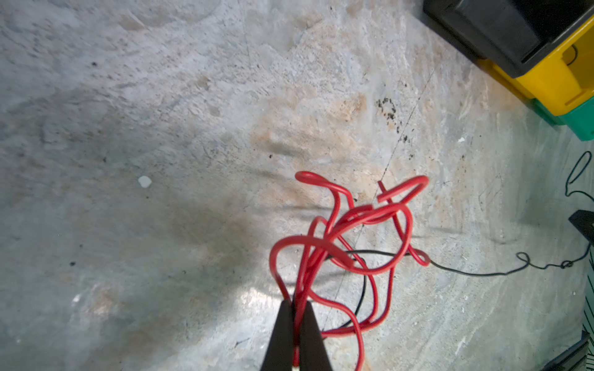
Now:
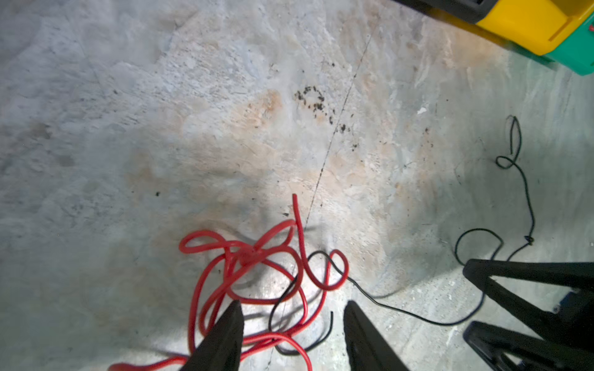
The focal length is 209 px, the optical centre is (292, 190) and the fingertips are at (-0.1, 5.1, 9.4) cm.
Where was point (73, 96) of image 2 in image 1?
[230, 61]
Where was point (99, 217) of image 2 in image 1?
[227, 164]
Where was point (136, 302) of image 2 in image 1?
[238, 245]
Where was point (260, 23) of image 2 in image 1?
[362, 39]
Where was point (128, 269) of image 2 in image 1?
[239, 213]
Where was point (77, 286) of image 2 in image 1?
[201, 217]
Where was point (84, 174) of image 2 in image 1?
[224, 125]
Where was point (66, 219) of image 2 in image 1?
[205, 159]
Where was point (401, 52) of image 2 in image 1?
[452, 88]
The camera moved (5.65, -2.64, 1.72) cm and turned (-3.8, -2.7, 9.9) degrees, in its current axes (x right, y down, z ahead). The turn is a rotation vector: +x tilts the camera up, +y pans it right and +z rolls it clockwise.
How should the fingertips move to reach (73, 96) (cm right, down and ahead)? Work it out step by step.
In image 1: (230, 61)
Lens distortion: small
With the camera's turn undone = (230, 61) rotated by (3.8, 2.7, -9.9) degrees = (215, 56)
Shift in x = 215 - 73 = 142 px
Pixels from centre = 215 - 292 = -77 px
Depth = (focal length * move right - pixels from centre * move ahead) / shift = (209 * 5.65 - (-77) * 1.72) / 142 = (1180.85 - (-132.44)) / 142 = 1313.29 / 142 = 9.2 cm
Right of the camera ≈ -9.7 cm
Down from the camera ≈ -3.9 cm
Offset = (right, down, depth) - fingertips = (-9.7, -3.9, 9.2) - (-0.1, 5.1, 9.4) = (-9.6, -9.0, -0.2) cm
Is that point where the fingertips would close? no
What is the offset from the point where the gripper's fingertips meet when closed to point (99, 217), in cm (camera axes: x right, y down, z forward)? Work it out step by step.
In image 1: (227, 164)
Lens distortion: small
With the camera's turn undone = (227, 164) rotated by (3.8, 2.7, -9.9) degrees = (232, 161)
Shift in x = 232 - 99 = 133 px
Pixels from centre = 232 - 292 = -60 px
Depth = (focal length * move right - pixels from centre * move ahead) / shift = (209 * 5.65 - (-60) * 1.72) / 133 = (1180.85 - (-103.2)) / 133 = 1284.05 / 133 = 9.7 cm
Right of the camera = (x - centre x) * depth / focal length = (99 - 292) * 9.7 / 209 = -9.0 cm
Down from the camera = (y - centre y) * depth / focal length = (217 - 190) * 9.7 / 209 = 1.3 cm
Offset = (right, down, depth) - fingertips = (-9.0, 1.3, 9.7) - (-0.1, 5.1, 9.4) = (-8.9, -3.8, 0.3) cm
Is that point where the fingertips would close? no
